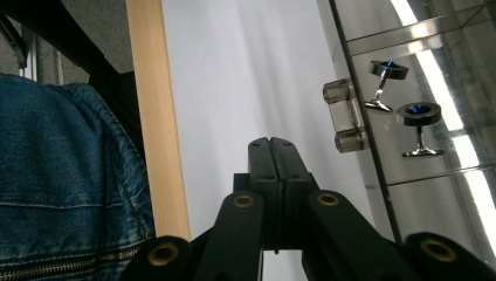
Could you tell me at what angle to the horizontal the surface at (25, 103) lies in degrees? 61
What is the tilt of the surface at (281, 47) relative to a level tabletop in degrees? 0
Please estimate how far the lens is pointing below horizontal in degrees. 77
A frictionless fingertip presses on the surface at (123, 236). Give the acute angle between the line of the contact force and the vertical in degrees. 7
